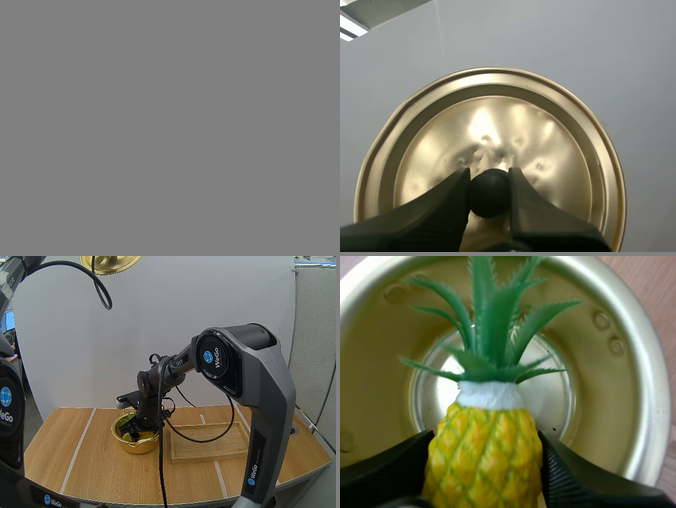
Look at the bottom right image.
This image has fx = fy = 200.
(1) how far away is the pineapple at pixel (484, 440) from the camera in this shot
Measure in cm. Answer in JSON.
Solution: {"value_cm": 8.2}
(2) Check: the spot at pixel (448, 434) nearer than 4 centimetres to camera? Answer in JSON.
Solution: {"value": false}
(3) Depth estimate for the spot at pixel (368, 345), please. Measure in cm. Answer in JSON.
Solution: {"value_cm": 10.8}
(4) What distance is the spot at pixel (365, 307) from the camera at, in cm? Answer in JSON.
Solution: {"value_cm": 9.6}
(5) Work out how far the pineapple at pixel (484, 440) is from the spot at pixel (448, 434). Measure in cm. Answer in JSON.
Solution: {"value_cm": 1.6}
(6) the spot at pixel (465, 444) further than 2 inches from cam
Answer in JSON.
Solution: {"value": true}
